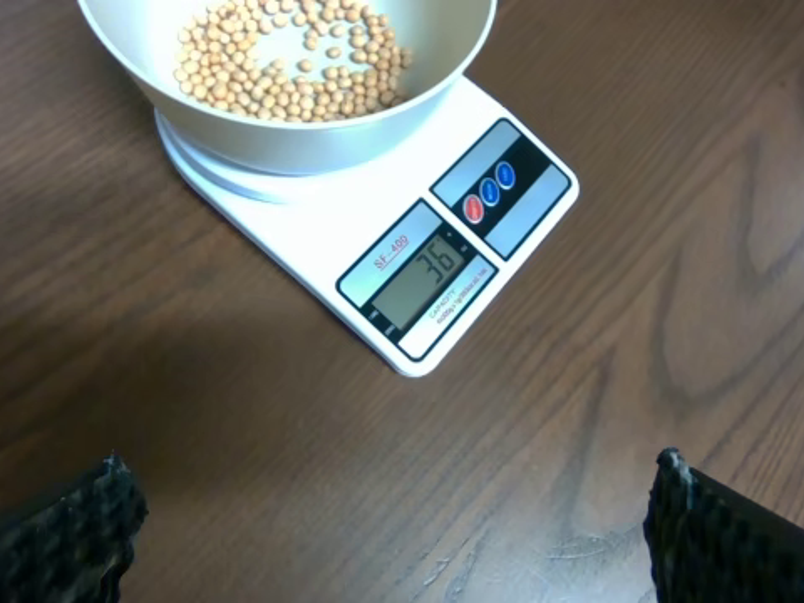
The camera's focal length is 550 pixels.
Operator: How far does the white bowl seen at (441, 27) lie from the point of view of this shot? No need to be exact.
Robot: Approximately 26 centimetres.
Operator: How far does the scale seen at (404, 233) lie from the point of view of this shot? No need to be exact.
Robot: Approximately 27 centimetres.
Operator: left or right of the jaws: the white bowl seen at (441, 27)
Robot: Right.
